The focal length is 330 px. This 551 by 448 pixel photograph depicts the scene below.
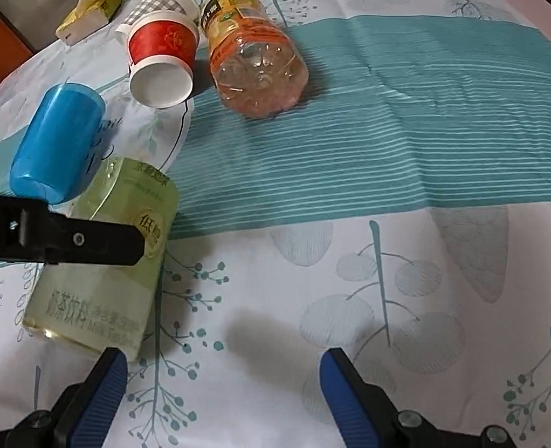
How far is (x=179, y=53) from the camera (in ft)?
0.776

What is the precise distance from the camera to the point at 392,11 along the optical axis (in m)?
0.280

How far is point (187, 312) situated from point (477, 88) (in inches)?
10.37

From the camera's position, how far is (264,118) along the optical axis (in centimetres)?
23.2

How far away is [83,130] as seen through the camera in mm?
244

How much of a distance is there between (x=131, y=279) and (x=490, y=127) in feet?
0.805

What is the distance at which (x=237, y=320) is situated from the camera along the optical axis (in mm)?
165

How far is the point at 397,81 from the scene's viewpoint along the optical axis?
22.6 centimetres

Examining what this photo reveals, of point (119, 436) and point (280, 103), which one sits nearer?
point (119, 436)

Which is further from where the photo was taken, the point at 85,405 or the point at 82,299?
the point at 82,299

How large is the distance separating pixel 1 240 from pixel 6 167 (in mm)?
380

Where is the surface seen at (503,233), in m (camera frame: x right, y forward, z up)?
(0.131, 0.155, -0.001)

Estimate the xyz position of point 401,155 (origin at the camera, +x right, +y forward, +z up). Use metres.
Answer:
(0.079, 0.192, 0.044)

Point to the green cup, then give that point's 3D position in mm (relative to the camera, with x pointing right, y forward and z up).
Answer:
(101,299), at (-79, 132, -33)

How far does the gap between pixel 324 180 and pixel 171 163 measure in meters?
0.113

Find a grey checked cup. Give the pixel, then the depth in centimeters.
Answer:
[163, 3], 29.8 centimeters

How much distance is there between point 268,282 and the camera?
0.565 feet

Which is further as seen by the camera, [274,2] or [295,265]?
[274,2]

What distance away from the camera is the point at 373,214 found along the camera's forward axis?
178mm
